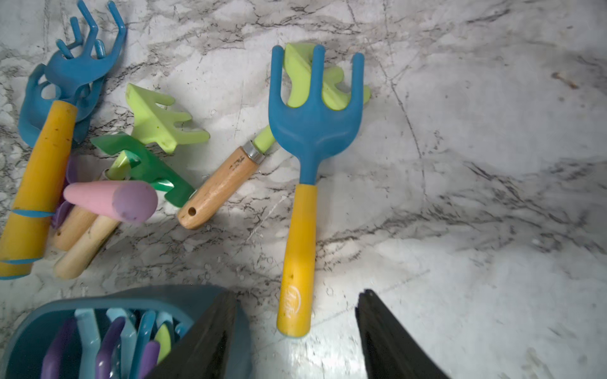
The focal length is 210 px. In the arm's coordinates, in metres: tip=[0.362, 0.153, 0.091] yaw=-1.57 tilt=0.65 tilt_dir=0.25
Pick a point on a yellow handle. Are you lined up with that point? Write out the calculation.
Yellow handle: pixel (297, 246)
Going straight down, the gripper lands at: (312, 273)
Error right in the image ≈ -0.010 m
Error up in the image ≈ 0.018 m
Image right, in the arm's axes = (cos(yaw), sin(yaw)) = (cos(-1.57), sin(-1.57)) = (0.001, -1.000)
Image up, in the arm's axes = (-sin(yaw), cos(yaw)) = (1.000, 0.001)
Move = error right × image right + error up × image up = -0.010 × (0.001, -1.000) + 0.018 × (1.000, 0.001) = (0.018, 0.010) m
Goal = tip + move = (0.362, 0.153) + (0.018, 0.010) = (0.380, 0.163) m
Distance to move = √(0.018² + 0.010²) = 0.021 m
Lined up (within 0.02 m)? 0.021 ≥ 0.02, so no
